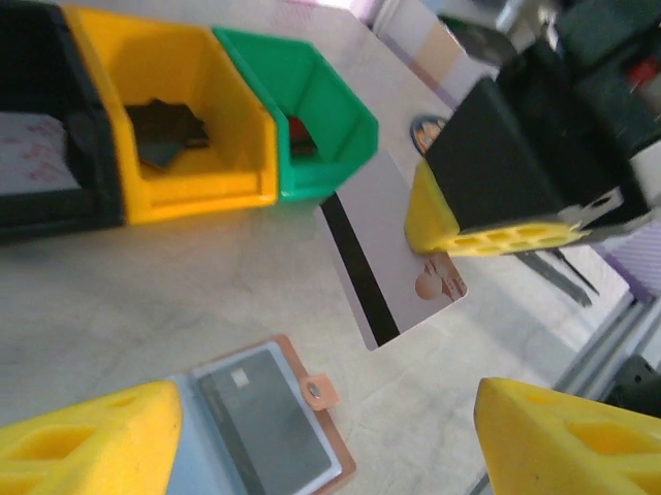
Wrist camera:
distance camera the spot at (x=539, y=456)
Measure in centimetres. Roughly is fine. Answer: Roughly 7 cm
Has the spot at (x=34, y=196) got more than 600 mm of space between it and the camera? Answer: Nope
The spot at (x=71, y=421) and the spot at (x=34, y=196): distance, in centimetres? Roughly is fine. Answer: Roughly 22 cm
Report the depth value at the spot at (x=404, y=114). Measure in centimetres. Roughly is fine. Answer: Roughly 62 cm
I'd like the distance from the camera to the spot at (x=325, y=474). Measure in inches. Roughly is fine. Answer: Roughly 10 in
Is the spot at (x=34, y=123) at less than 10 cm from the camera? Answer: Nope
